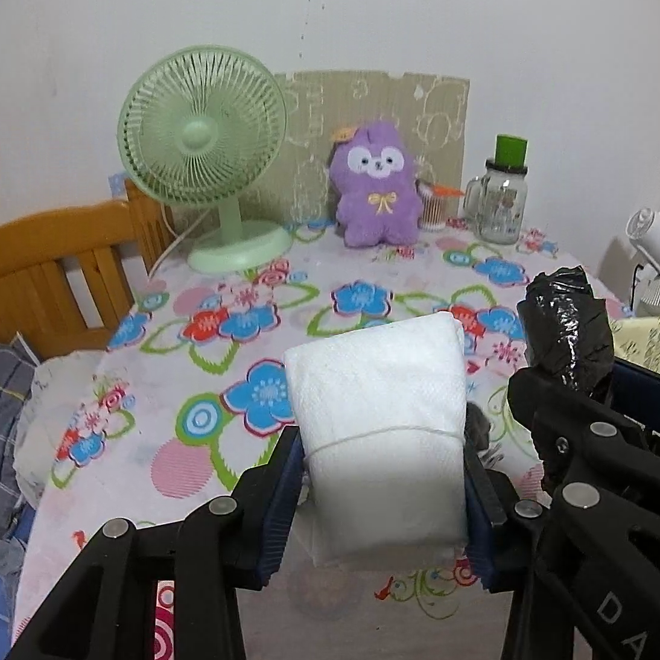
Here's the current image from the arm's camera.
(1) Which way, left or right, should the view swing so the shot moves off the purple plush toy and onto the green lid?
Solution: right
(2) Would the green desk fan need a longer hook than the purple plush toy to pull it in to the camera?
Solution: no
(3) To describe the white cloth near (376, 396) compared to the purple plush toy in real life, which word is accurate, bigger or smaller?
Solution: smaller
(4) If a push sent the green lid sliding toward the purple plush toy, which direction would it head from the camera's viewpoint, left or right?
Solution: left
(5) For the sentence 'the purple plush toy is ___ than the white cloth near (376, 396)', which word would give a correct statement, smaller or bigger?
Solution: bigger
